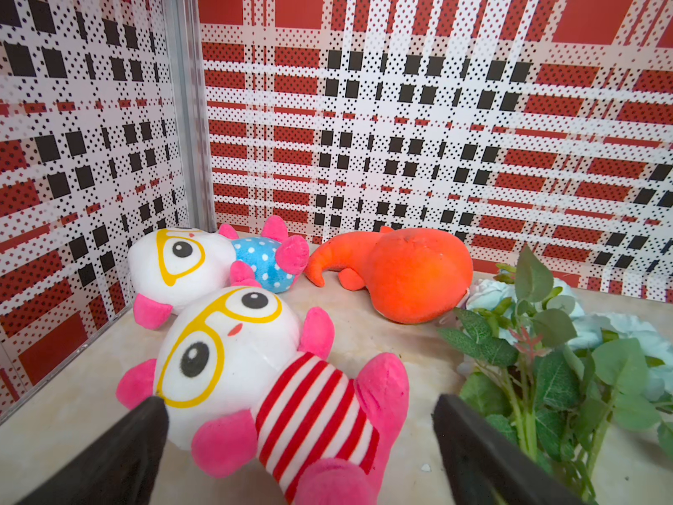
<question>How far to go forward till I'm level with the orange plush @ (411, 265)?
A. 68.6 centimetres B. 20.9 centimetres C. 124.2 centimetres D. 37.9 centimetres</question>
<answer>B</answer>
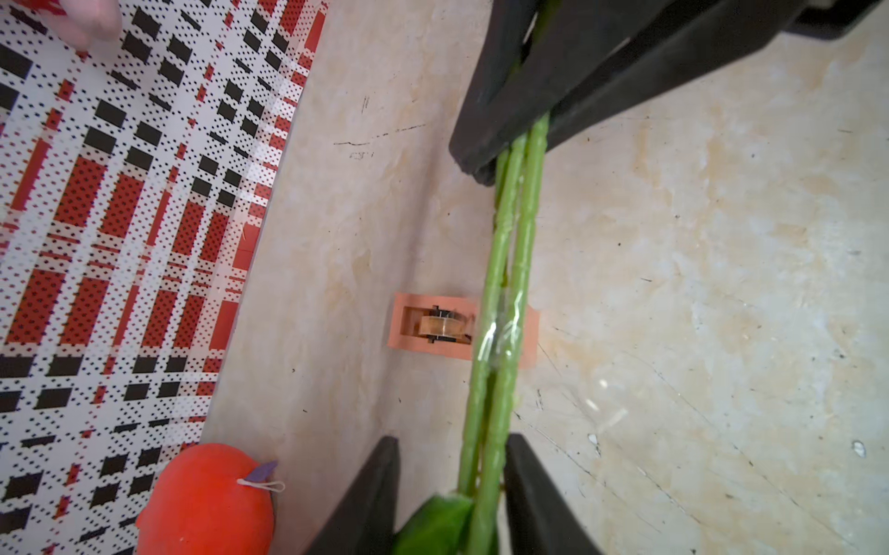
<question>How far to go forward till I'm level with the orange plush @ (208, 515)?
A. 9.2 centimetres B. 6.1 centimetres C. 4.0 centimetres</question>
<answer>A</answer>
